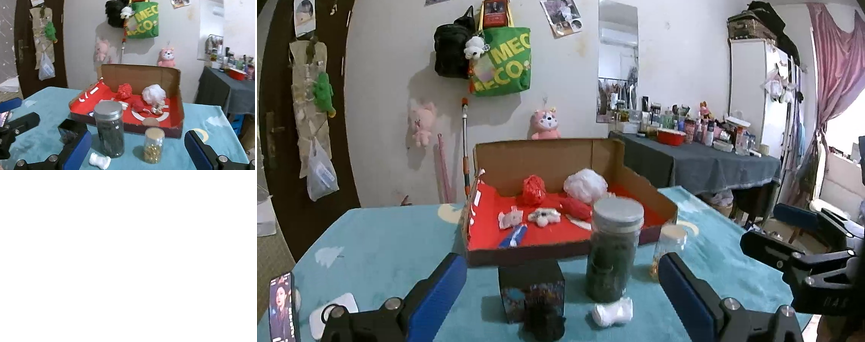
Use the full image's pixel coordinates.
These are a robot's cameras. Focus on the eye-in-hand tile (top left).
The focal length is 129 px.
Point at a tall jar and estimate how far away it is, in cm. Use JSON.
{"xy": [109, 129], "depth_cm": 23.7}
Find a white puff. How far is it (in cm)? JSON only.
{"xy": [153, 93], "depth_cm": 48.6}
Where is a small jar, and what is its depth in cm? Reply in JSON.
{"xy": [153, 144], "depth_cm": 23.9}
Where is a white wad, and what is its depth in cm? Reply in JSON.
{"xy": [99, 160], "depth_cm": 24.6}
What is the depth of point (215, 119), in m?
0.41
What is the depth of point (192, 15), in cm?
106.3
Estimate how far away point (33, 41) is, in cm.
100.0
